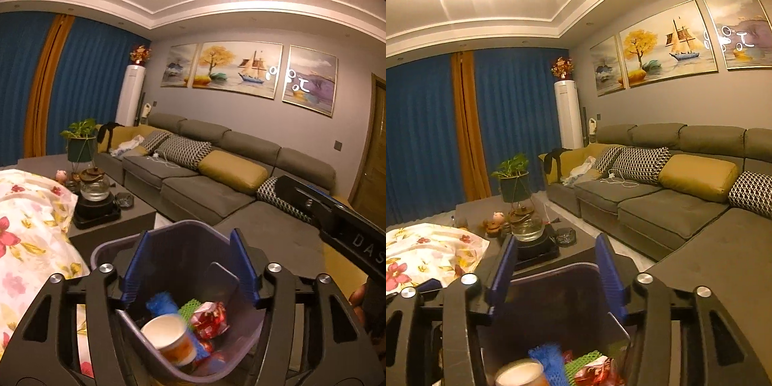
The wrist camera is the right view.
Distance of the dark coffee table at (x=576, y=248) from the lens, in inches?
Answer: In this image, the depth of the dark coffee table at (x=576, y=248) is roughly 35 inches.
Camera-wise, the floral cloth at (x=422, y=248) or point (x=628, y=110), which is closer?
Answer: Looking at the floral cloth at (x=422, y=248) and point (x=628, y=110), the camera sits closer to the floral cloth at (x=422, y=248).
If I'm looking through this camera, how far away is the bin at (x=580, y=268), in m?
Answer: The depth of the bin at (x=580, y=268) is 0.33 meters.
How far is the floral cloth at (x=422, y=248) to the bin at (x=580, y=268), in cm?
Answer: The bin at (x=580, y=268) lies at a distance from the floral cloth at (x=422, y=248) of about 32 centimeters.
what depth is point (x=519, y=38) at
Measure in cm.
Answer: The camera is separated from point (x=519, y=38) by 239 centimeters.
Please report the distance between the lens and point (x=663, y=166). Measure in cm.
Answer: Point (x=663, y=166) is at a depth of 165 centimeters.
